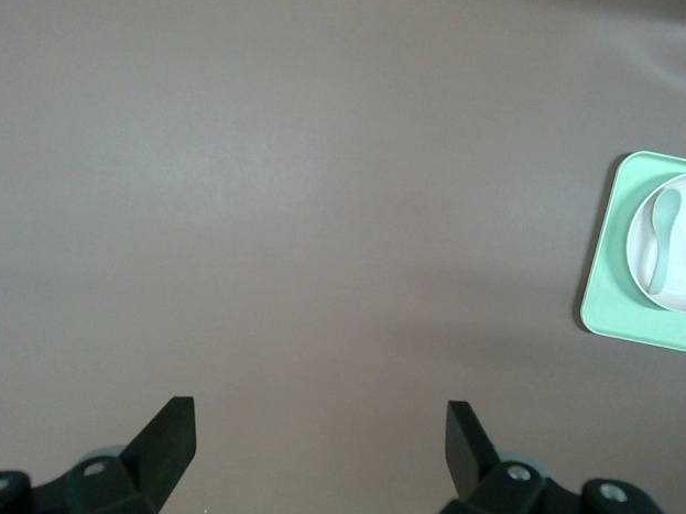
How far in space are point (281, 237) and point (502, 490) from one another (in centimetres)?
54.4

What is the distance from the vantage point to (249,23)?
595mm

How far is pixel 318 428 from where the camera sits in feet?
2.108

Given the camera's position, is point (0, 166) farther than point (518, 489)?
Yes

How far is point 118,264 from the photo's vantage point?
2.064 ft

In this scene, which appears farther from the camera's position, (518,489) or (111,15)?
(111,15)

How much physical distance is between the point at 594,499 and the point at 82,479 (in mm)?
118

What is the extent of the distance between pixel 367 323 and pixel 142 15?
0.536m

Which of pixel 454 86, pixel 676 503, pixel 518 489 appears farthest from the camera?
pixel 676 503

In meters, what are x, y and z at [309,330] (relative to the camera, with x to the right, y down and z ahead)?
(-0.049, 0.109, 0.630)

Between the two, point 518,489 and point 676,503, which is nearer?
point 518,489

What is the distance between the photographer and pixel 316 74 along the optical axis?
23.59 inches

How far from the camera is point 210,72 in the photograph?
602 mm

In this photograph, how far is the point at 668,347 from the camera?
61.6 cm

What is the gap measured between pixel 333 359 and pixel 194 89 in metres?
0.435

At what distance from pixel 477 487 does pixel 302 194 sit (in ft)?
1.765

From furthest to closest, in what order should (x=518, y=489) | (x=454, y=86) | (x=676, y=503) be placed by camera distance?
(x=676, y=503) → (x=454, y=86) → (x=518, y=489)

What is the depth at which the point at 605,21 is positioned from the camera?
1.914 feet

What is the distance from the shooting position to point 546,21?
1.920 feet

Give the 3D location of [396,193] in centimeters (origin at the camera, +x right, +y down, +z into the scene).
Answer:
(7.7, -9.1, 61.1)

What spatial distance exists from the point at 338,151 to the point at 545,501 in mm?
554

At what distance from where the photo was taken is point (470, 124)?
600 millimetres

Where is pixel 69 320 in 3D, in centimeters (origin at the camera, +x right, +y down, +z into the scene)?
(-40.9, 9.6, 63.8)
